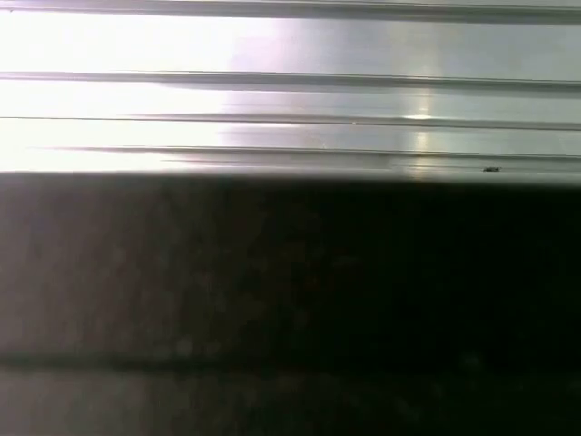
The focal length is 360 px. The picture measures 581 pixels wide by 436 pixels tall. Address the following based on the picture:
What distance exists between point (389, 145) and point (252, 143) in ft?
0.245

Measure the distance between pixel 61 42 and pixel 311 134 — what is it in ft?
0.473

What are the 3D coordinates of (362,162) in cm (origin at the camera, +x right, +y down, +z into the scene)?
(4.0, -3.2, 19.5)

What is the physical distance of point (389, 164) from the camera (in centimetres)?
19.5

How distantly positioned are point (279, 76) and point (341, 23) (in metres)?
0.044

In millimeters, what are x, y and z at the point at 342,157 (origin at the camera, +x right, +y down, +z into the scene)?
(29, -35, 196)

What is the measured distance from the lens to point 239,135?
0.644 feet

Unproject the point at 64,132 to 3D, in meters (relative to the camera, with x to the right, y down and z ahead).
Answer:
(-0.123, -0.049, 0.196)

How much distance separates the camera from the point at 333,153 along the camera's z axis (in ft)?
0.642

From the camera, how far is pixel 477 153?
7.72 inches

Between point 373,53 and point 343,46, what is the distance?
0.054ft

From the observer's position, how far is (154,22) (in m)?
0.191

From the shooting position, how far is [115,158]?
0.641 feet

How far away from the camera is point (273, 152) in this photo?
0.196 m

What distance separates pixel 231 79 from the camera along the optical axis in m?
0.195

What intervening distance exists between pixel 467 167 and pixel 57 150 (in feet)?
0.736

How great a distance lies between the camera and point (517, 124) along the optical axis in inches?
7.72

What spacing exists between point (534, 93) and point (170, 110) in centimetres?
20.0
